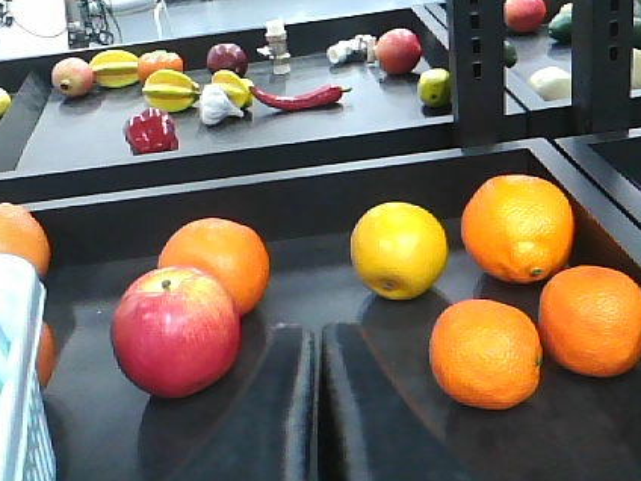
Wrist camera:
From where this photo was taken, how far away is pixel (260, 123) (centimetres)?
117 centimetres
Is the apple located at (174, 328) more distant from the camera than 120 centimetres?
no
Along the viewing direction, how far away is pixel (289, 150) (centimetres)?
87 centimetres
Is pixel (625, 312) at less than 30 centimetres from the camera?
no
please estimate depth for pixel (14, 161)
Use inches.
44 inches
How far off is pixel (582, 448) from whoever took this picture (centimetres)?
48 centimetres
